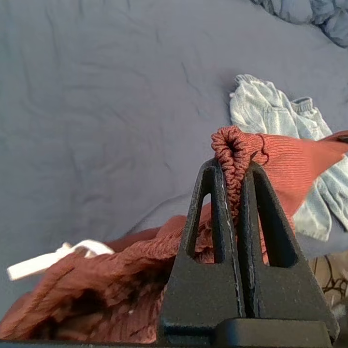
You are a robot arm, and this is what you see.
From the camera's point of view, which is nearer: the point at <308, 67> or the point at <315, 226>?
point at <315, 226>
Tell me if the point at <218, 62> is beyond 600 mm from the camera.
yes
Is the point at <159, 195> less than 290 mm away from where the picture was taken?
no
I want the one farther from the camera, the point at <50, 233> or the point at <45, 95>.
point at <45, 95>
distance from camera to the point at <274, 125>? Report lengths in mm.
873
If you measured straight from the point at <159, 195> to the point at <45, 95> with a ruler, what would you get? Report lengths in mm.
320
